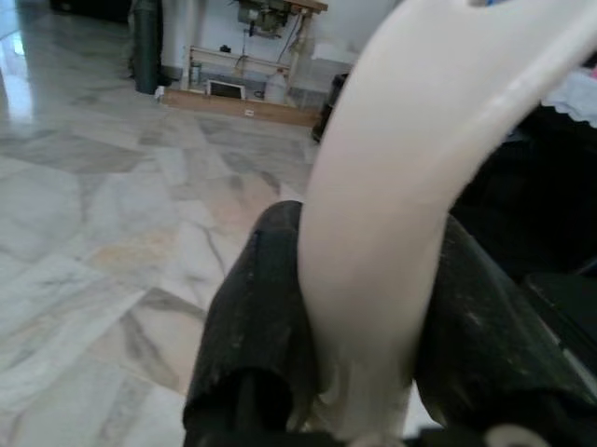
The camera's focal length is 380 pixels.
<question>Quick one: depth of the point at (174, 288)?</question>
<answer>107.5 centimeters.</answer>
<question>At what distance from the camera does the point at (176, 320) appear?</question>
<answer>98.4 centimeters.</answer>
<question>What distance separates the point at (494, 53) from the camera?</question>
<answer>6.9 centimeters.</answer>
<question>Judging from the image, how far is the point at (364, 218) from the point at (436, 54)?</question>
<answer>3.5 centimeters.</answer>
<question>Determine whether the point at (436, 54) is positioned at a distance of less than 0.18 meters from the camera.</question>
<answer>Yes.</answer>
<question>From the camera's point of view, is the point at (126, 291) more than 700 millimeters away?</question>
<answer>Yes.</answer>
